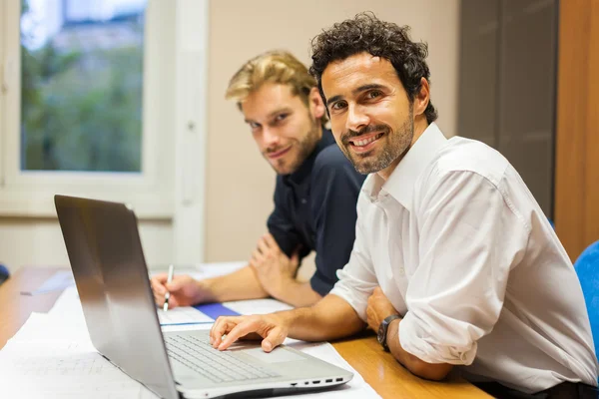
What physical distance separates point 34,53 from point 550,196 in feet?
7.80

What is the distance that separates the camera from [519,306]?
3.58 feet

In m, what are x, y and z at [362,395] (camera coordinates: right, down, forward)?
(0.09, 0.27, 0.90)

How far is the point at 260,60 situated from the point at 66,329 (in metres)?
0.91

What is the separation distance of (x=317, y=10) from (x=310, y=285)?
1790mm

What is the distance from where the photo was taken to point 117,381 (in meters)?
0.96

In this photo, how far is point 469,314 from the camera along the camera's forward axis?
96cm

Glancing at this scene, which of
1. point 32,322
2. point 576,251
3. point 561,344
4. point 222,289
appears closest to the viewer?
point 561,344

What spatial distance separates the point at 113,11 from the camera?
10.4ft

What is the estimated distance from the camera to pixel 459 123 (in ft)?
10.2

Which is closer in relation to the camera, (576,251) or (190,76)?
(576,251)

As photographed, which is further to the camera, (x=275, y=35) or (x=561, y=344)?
(x=275, y=35)

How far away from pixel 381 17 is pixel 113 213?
2.51 m

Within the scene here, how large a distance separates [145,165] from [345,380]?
8.05ft

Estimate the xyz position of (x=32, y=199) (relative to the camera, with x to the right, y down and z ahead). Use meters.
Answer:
(-1.23, 0.00, 3.06)

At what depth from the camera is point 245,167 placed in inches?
117

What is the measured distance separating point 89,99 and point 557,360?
8.76ft

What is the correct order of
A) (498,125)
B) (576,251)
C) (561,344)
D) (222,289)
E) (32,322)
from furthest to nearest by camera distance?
(498,125), (576,251), (222,289), (32,322), (561,344)

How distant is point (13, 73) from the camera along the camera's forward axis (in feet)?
10.0

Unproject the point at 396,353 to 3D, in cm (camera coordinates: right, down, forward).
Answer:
(16, 25, 107)

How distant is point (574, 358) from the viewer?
1087mm

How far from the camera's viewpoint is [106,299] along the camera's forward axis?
3.19ft
